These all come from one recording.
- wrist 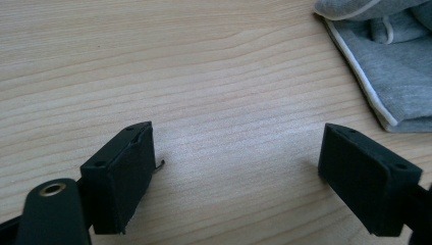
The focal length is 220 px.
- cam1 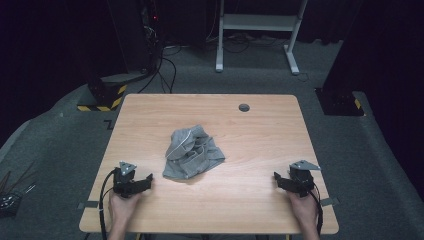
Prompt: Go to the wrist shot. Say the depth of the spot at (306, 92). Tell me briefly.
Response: Its depth is about 0.123 meters.

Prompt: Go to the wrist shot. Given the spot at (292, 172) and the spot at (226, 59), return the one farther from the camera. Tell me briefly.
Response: The spot at (226, 59) is the more distant one.

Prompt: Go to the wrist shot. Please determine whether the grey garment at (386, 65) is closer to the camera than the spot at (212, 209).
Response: no

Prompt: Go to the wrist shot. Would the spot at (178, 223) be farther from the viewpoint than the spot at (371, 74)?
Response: no

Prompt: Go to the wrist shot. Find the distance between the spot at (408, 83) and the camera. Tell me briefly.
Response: Looks like 0.112 meters.

